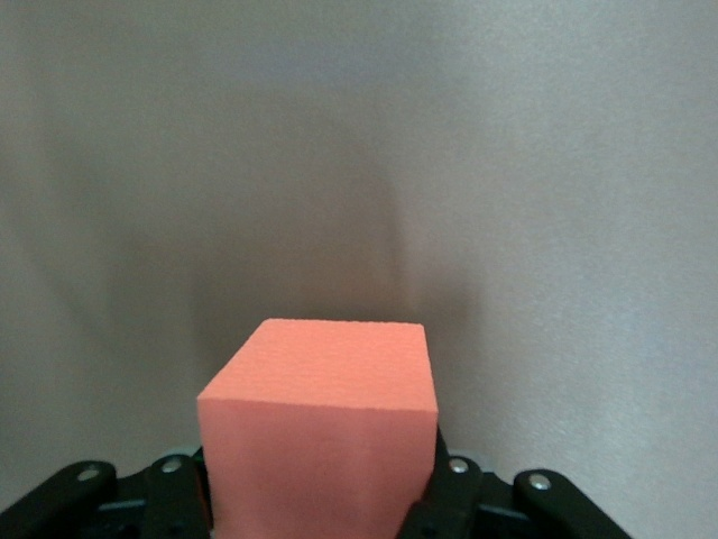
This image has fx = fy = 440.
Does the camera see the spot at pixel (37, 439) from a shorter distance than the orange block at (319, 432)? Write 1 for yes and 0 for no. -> 0
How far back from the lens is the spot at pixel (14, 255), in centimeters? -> Looks like 18.9 cm.
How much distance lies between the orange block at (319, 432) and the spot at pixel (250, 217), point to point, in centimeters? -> I'd say 9.3 cm.
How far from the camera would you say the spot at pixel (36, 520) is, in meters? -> It's about 0.091 m away.
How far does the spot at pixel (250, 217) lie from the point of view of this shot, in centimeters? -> Looks like 16.8 cm.
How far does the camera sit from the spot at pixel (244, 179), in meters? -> I'd say 0.166 m.
